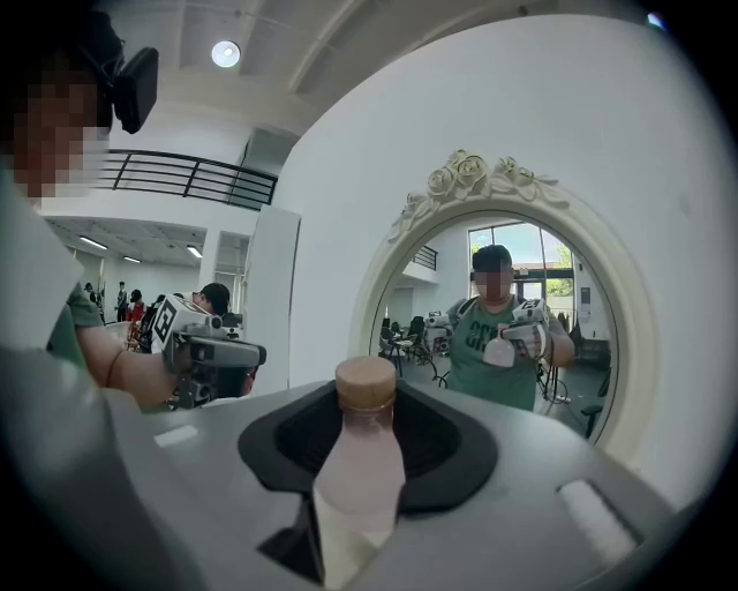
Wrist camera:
How much farther off is the point at (x=477, y=207) than the tan cap @ (x=364, y=381)?
Options: 13.4 cm | 7.4 cm
-> 13.4 cm
the depth at the point at (x=309, y=234)?
Options: 137.9 cm | 49.9 cm | 30.0 cm | 82.9 cm
-> 82.9 cm
Please tell me the depth of the point at (x=456, y=215) as seen from the camera.
Options: 25.6 cm | 14.0 cm | 46.6 cm | 84.9 cm
-> 25.6 cm
Camera distance of the point at (x=263, y=341)?
Options: 49.0 cm | 89.8 cm | 164.7 cm | 302.0 cm
-> 89.8 cm
Could you estimate how far the point at (x=271, y=150) is from the camera?
Options: 307.4 cm | 468.1 cm
-> 307.4 cm
Estimate the distance between the camera and the point at (x=441, y=240).
Options: 29.7 cm | 17.0 cm
-> 29.7 cm
Depth to the point at (x=356, y=367), please.
Options: 5.7 cm | 9.9 cm
-> 9.9 cm
What's the straight distance from the point at (x=456, y=215) over to the tan cap @ (x=364, y=381)?
Options: 77.9 cm | 39.8 cm | 28.4 cm | 55.7 cm
-> 28.4 cm
